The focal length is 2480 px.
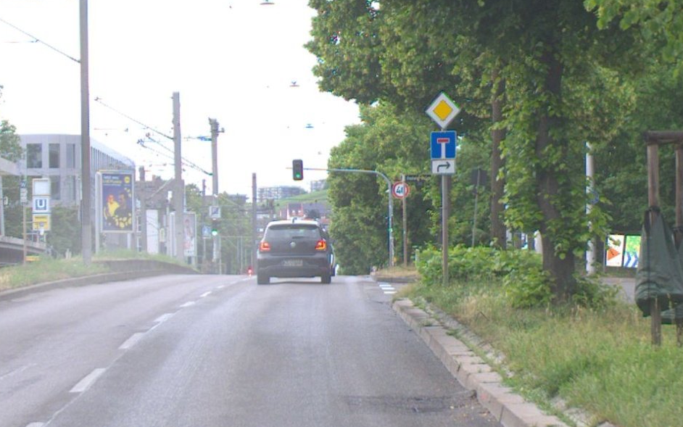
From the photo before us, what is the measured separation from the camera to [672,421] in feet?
47.1

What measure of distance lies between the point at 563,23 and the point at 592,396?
41.0ft

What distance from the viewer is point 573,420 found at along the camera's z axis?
16.3 m

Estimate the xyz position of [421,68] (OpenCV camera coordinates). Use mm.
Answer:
(1922, -3449, 59694)

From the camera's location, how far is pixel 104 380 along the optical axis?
21.2 metres

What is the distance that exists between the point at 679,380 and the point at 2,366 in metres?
8.89

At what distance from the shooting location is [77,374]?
22.3 m

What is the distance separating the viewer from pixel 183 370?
22635 millimetres

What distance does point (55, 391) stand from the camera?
66.7 ft

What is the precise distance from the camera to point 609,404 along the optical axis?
1606cm

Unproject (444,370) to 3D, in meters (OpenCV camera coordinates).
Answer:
(0.95, 1.44, 22.96)

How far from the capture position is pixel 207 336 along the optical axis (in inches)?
1111

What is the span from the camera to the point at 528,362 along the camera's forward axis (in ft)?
69.5

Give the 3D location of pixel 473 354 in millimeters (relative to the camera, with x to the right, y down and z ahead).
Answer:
(1259, 1326, 23647)

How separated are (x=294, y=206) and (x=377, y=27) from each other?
7599mm

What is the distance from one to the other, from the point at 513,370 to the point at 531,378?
3.37 feet

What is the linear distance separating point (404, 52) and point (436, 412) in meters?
41.9
